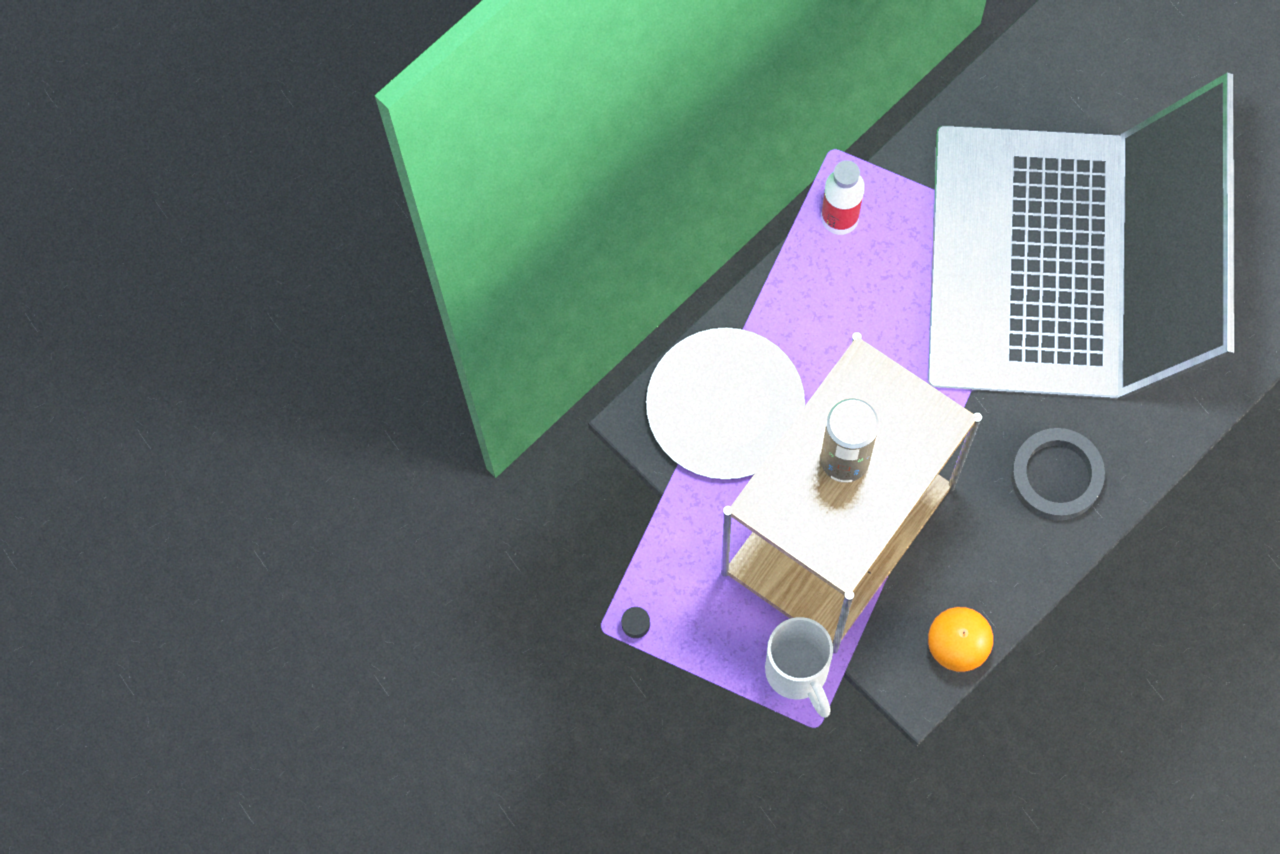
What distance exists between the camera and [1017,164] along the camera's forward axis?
2.930 m

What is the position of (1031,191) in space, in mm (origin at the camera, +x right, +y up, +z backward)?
(473, 285, -2919)

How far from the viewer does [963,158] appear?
2.935 metres

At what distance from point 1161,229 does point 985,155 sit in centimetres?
24.2

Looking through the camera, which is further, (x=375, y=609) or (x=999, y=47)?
(x=375, y=609)

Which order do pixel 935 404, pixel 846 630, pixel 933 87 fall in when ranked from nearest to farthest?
pixel 935 404 → pixel 846 630 → pixel 933 87

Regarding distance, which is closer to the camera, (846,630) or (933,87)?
(846,630)

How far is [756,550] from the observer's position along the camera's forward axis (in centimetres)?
279.1

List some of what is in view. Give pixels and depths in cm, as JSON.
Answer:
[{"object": "plate", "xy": [723, 401], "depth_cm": 285.9}, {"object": "laptop", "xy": [1084, 253], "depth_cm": 289.4}]

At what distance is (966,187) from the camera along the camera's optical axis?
9.592 feet

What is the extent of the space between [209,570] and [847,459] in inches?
59.23

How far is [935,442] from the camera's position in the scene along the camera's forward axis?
255.2cm

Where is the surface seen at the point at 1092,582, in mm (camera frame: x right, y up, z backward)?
(681, -234, -3636)

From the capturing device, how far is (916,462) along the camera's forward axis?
254.6 centimetres

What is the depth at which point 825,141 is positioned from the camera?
3723 mm

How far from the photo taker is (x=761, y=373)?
2866mm

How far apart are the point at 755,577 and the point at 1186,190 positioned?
0.669 m

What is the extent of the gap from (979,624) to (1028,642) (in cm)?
92.2
